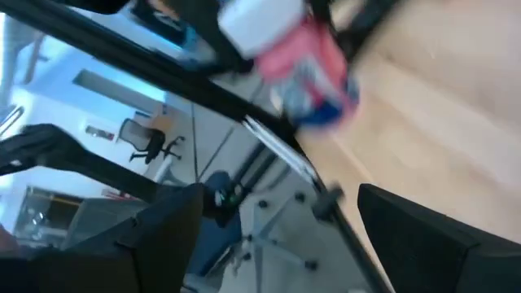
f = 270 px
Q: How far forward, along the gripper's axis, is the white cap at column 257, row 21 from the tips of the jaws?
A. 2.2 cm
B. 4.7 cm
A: A
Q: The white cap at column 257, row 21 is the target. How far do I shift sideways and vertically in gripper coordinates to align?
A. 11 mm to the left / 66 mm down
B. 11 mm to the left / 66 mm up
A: B
